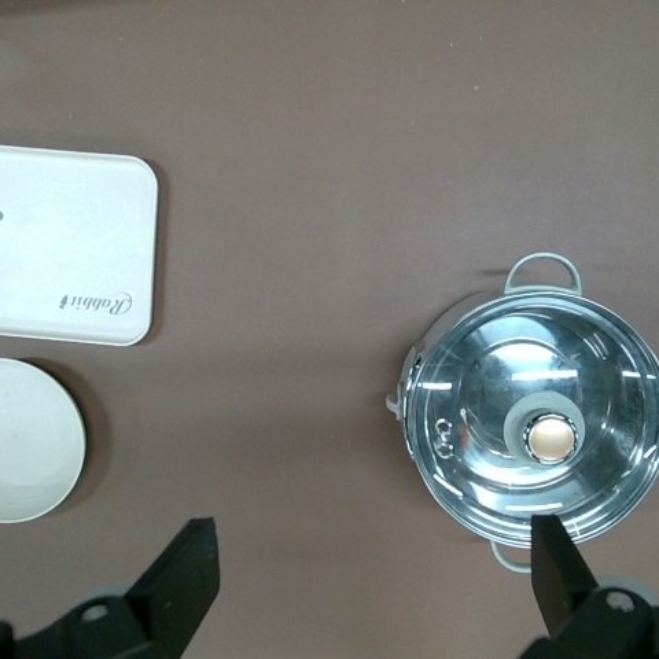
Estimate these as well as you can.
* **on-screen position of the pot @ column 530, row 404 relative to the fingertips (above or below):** above
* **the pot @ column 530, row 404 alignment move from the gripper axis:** right 0.118 metres / down 0.038 metres
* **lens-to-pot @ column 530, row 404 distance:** 0.461 metres
